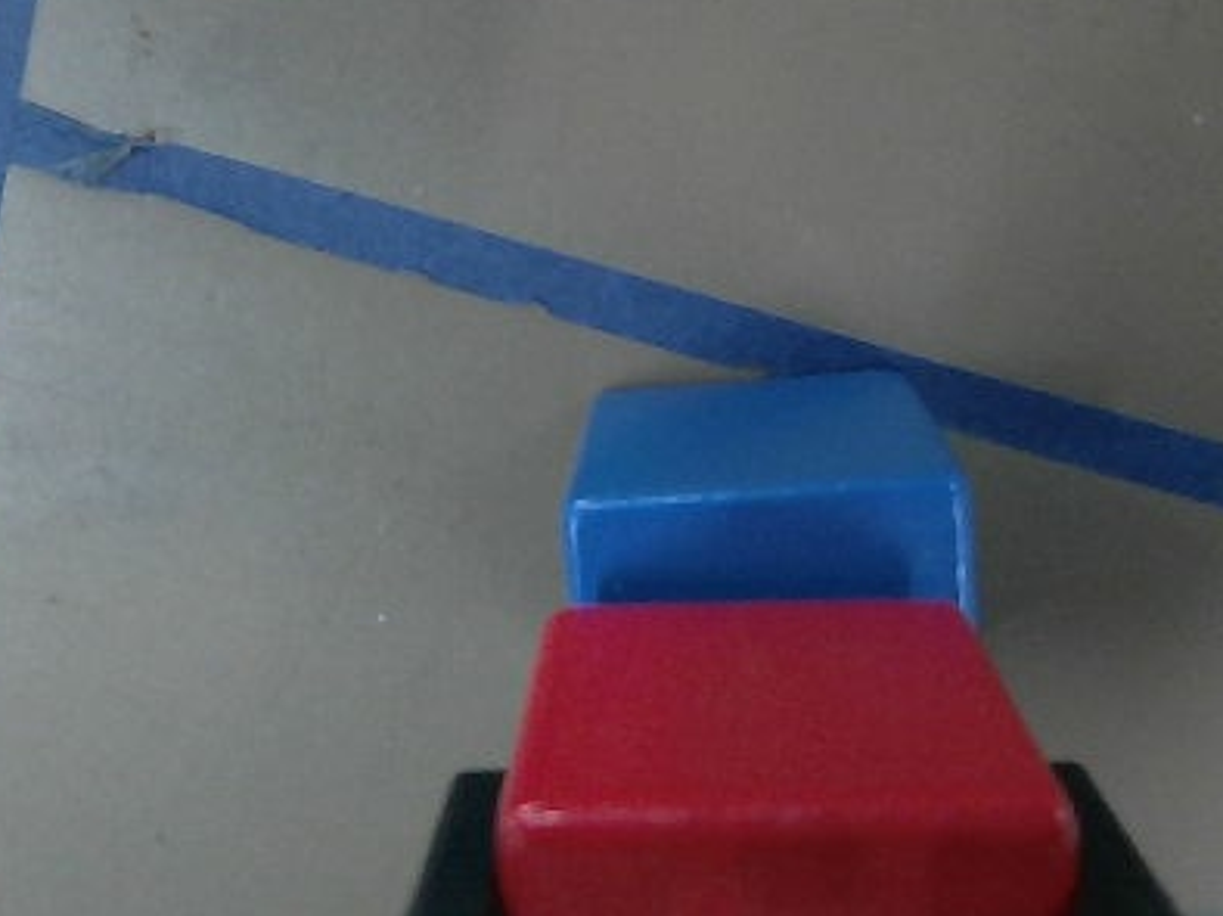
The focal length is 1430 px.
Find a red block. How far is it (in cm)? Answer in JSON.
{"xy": [793, 839], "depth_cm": 12.4}
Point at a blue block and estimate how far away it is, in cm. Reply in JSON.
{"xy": [793, 489], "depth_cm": 17.4}
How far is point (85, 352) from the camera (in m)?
0.22
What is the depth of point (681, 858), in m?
0.12
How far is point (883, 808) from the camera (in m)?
0.12
